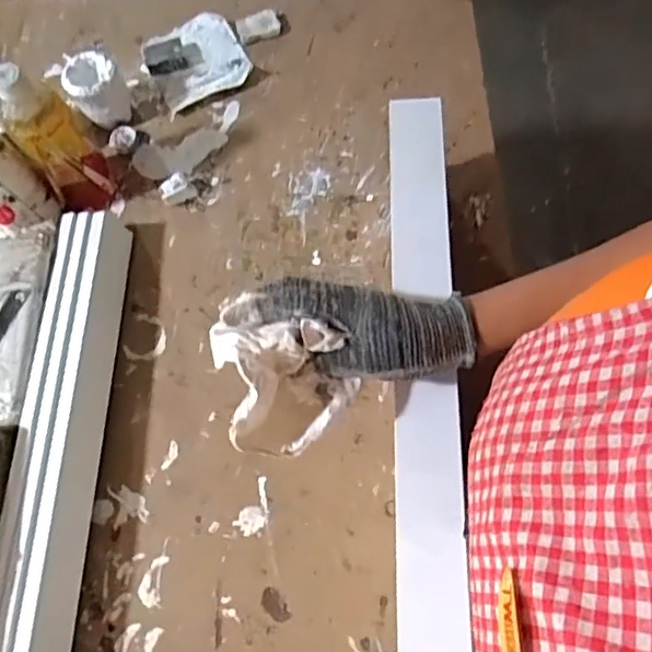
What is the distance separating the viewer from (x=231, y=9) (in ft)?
2.871

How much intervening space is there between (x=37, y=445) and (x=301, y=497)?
0.258 meters

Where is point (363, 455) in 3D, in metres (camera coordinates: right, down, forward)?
(0.038, 0.128, 0.610)

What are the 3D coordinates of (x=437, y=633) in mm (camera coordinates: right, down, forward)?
(79, 218, 435)

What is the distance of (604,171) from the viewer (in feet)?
5.988

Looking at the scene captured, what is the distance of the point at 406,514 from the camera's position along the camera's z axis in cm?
46.1

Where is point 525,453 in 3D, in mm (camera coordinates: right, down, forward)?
(85, 54, 260)

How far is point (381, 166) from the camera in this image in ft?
2.448

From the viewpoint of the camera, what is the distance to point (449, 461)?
0.462 metres

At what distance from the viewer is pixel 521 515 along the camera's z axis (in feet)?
0.828

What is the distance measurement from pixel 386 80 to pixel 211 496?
551 mm

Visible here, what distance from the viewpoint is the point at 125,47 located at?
0.849m

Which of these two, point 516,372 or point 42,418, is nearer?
point 516,372

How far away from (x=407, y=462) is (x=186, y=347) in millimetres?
310

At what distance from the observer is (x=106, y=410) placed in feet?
2.120

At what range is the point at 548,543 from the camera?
0.240m

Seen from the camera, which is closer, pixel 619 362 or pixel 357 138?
pixel 619 362

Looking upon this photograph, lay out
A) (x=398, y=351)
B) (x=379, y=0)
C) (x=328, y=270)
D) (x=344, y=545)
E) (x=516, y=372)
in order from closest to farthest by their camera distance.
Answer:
(x=516, y=372), (x=398, y=351), (x=344, y=545), (x=328, y=270), (x=379, y=0)

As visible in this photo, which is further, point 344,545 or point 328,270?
point 328,270

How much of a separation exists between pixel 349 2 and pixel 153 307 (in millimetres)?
495

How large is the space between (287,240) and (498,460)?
0.491 metres

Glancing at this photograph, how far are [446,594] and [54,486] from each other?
38.4cm

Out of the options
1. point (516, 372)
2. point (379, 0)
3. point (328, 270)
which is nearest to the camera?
point (516, 372)
